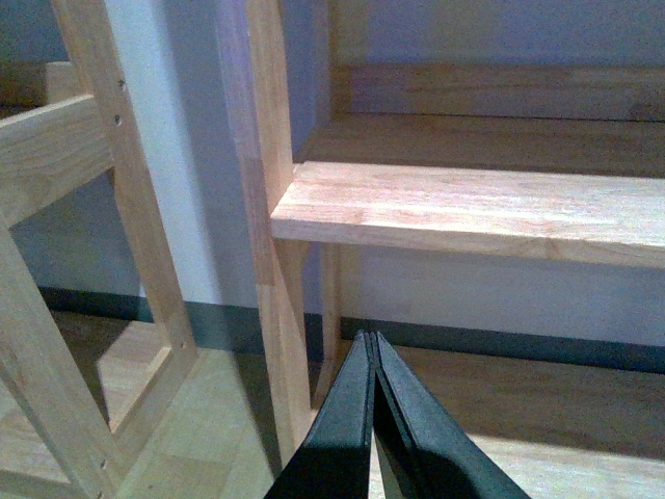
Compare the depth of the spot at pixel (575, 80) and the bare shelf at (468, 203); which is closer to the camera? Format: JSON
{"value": "bare shelf at (468, 203)"}
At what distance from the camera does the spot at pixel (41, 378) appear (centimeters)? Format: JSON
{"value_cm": 44.5}
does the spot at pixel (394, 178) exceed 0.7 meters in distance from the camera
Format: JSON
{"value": false}
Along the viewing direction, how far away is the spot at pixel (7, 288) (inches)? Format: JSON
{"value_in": 15.5}
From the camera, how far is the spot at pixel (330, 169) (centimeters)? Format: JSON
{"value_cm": 36.5}
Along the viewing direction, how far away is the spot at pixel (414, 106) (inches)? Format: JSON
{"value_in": 20.2}
